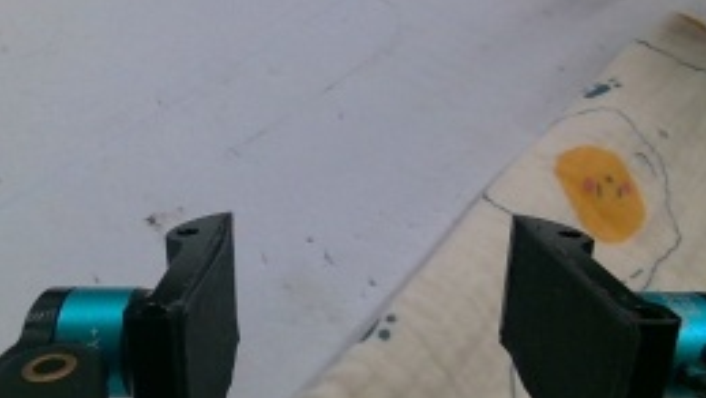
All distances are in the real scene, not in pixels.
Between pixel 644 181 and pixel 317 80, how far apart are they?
0.432 feet

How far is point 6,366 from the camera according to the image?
64 mm

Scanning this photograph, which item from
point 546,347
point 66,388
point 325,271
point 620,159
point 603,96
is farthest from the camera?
point 603,96

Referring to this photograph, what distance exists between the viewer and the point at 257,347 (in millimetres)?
170

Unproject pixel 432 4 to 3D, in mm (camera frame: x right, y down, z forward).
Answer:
(38, -96, 302)

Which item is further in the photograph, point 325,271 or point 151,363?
point 325,271

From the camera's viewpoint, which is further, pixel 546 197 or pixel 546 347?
pixel 546 197

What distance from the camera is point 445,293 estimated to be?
0.555ft

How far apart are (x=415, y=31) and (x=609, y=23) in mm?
105

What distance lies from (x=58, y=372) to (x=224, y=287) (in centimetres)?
3.2

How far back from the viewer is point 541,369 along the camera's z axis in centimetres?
9.1

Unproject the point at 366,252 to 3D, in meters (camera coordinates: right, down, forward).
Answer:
(0.004, 0.018, 0.198)

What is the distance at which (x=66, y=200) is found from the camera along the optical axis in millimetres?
193

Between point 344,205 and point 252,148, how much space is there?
4.2 centimetres

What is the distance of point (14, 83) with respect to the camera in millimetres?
225

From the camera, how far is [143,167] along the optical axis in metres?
0.207

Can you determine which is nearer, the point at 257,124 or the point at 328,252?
the point at 328,252

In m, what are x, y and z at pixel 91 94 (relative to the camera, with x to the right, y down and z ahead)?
(-0.102, -0.041, 0.227)

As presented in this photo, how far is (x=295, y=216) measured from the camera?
8.00 inches

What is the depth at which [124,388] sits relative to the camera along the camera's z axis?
75mm

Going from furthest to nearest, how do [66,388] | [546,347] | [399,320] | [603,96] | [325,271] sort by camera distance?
[603,96]
[325,271]
[399,320]
[546,347]
[66,388]

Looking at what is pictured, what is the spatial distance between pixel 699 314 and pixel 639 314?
12 mm

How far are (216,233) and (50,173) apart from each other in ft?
0.440
